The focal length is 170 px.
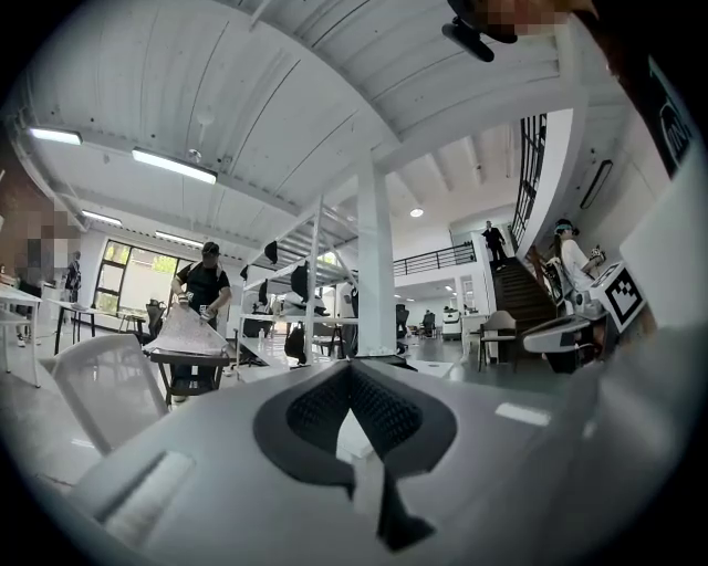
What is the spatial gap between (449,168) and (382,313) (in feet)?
20.202

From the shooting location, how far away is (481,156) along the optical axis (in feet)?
12.442

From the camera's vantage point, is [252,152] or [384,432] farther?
[252,152]

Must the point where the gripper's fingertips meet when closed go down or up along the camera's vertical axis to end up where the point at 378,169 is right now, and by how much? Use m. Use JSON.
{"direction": "up", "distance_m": 1.323}

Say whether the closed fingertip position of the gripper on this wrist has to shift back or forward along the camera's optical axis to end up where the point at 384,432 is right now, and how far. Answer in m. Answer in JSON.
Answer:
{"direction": "back", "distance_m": 0.043}

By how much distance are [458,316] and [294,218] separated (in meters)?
5.850

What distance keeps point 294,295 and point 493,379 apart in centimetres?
241.7

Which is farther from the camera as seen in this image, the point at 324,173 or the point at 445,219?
the point at 445,219

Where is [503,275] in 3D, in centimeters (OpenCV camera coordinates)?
(243.8, -7.3, 208.6)

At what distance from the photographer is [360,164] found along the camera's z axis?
176.0 centimetres

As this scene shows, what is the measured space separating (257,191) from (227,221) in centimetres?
149.9

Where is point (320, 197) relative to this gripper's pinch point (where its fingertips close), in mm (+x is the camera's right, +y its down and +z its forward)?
(-248, -736, 1163)

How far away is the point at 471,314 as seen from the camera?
7.698ft

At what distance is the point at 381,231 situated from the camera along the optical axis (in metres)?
1.428

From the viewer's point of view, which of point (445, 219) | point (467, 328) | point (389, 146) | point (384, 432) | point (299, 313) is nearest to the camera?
point (384, 432)

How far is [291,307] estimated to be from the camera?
4.339 feet

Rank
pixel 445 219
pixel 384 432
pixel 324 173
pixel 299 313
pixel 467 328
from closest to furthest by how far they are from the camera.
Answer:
pixel 384 432, pixel 299 313, pixel 324 173, pixel 467 328, pixel 445 219

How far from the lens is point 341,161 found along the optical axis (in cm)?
189.8

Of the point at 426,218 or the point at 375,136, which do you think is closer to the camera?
the point at 375,136

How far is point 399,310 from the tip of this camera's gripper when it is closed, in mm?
4295

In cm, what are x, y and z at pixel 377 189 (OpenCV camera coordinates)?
(28.6, -92.6, 156.0)

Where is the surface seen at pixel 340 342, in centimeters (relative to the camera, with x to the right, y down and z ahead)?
(-12.4, 80.9, 209.7)

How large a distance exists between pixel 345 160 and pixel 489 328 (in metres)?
3.097

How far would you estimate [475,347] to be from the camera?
9.136 ft

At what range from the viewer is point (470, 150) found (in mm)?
3711

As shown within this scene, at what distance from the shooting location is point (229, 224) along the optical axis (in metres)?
3.168

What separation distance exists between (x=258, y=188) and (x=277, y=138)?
0.957 m
